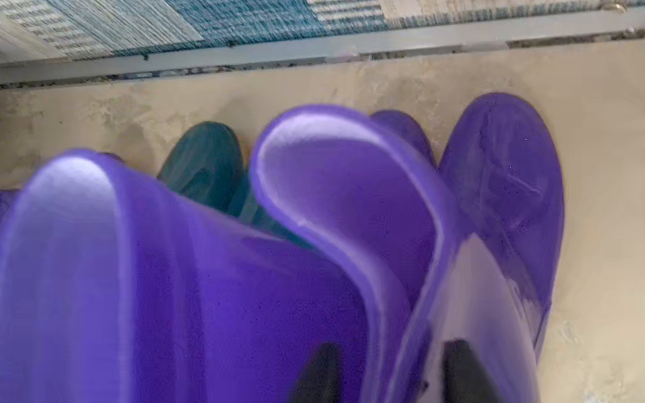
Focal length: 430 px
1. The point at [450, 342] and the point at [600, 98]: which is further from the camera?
The point at [600, 98]
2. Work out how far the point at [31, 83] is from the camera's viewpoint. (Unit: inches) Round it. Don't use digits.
Twenty-three inches
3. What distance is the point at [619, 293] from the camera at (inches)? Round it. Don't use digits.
Eleven inches
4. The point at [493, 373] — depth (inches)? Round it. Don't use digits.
Four inches
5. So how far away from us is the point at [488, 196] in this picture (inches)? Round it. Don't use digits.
Twelve inches
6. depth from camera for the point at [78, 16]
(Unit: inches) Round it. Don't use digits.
Nineteen inches
